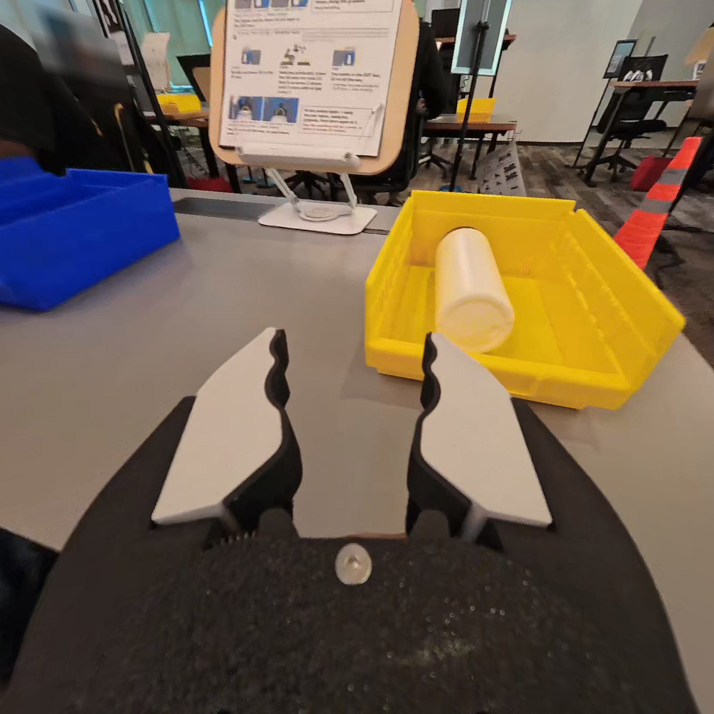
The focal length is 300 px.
What's the depth to the white bottle @ (469, 286)? (Unit: mm)
=> 279
How much further away from here is the document stand @ (315, 210) than the grey table @ (270, 293)? (Unit: mm)
=> 239
From where this photo was taken, how far away is the spot at pixel (458, 451)? (Unit: mm)
=> 73
quick q: the spot at pixel (32, 456) farther from cam than the spot at pixel (138, 367)?
=> No.
What's the distance to the spot at pixel (245, 586) from the camera position? (Unit: mm)
=> 46
What distance is there between the grey table @ (270, 293) and the white bottle @ (469, 286)? (Unit: mm)
=> 266
Guess how far the spot at pixel (132, 506) is from the lens. (Unit: mm)
=> 60
